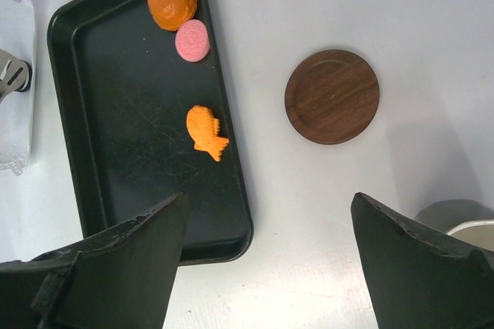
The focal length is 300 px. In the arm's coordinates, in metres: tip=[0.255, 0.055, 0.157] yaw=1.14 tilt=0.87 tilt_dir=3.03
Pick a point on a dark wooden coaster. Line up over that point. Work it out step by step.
Dark wooden coaster: pixel (332, 90)
Where the gripper would land: (324, 171)
Gap right in the picture ≈ 0.007 m
Gap up in the picture ≈ 0.077 m
Picture right, in the arm's axes = (cos(yaw), sin(yaw)) = (cos(1.14), sin(1.14)) = (0.418, 0.909)
Picture up, in the arm's axes = (-sin(yaw), cos(yaw)) = (-0.909, 0.418)
Move = gap right × picture right + gap up × picture up = 0.007 × (0.418, 0.909) + 0.077 × (-0.909, 0.418) = (-0.067, 0.039) m
Target = tip + move = (0.255, 0.055) + (-0.067, 0.039) = (0.188, 0.094) m
Distance to move = √((-0.067)² + 0.039²) = 0.078 m
Lined up before the move (within 0.02 m)? 0.078 ≥ 0.02, so no
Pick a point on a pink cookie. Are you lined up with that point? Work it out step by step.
Pink cookie: pixel (193, 44)
Where the gripper would land: (324, 171)
Gap right in the picture ≈ -0.146 m
Gap up in the picture ≈ 0.135 m
Picture right, in the arm's axes = (cos(yaw), sin(yaw)) = (cos(1.14), sin(1.14)) = (0.418, 0.909)
Picture up, in the arm's axes = (-sin(yaw), cos(yaw)) = (-0.909, 0.418)
Move = gap right × picture right + gap up × picture up = -0.146 × (0.418, 0.909) + 0.135 × (-0.909, 0.418) = (-0.184, -0.076) m
Target = tip + move = (0.255, 0.055) + (-0.184, -0.076) = (0.071, -0.021) m
Distance to move = √((-0.184)² + (-0.076)²) = 0.199 m
Lined up (within 0.02 m)? 0.199 ≥ 0.02, so no
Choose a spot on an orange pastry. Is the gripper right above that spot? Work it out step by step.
Orange pastry: pixel (203, 126)
Where the gripper would land: (324, 171)
Gap right in the picture ≈ -0.127 m
Gap up in the picture ≈ 0.045 m
Picture right, in the arm's axes = (cos(yaw), sin(yaw)) = (cos(1.14), sin(1.14)) = (0.418, 0.909)
Picture up, in the arm's axes = (-sin(yaw), cos(yaw)) = (-0.909, 0.418)
Move = gap right × picture right + gap up × picture up = -0.127 × (0.418, 0.909) + 0.045 × (-0.909, 0.418) = (-0.094, -0.097) m
Target = tip + move = (0.255, 0.055) + (-0.094, -0.097) = (0.161, -0.042) m
Distance to move = √((-0.094)² + (-0.097)²) = 0.135 m
Lined up (within 0.02 m)? 0.135 ≥ 0.02, so no
